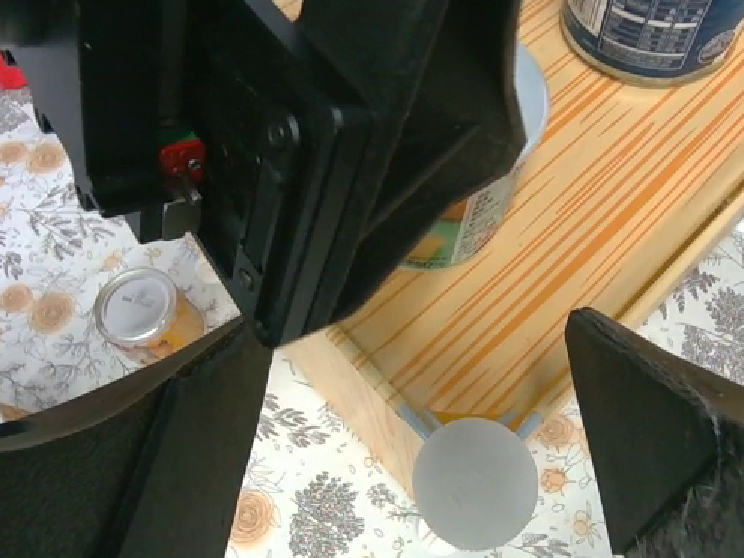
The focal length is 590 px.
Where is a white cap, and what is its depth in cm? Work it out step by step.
Position in the image: (136, 307)
Endpoints: (95, 306), (176, 306)
Size in pixels = 176 − 95 = 81 px
Real size ≈ 6.4 cm
Distance from the camera = focal length × real size ÷ size in pixels = 590 × 6.4 ÷ 81 = 46.6 cm
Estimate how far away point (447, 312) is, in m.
0.213
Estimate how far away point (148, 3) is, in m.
0.076
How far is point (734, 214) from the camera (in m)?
0.222
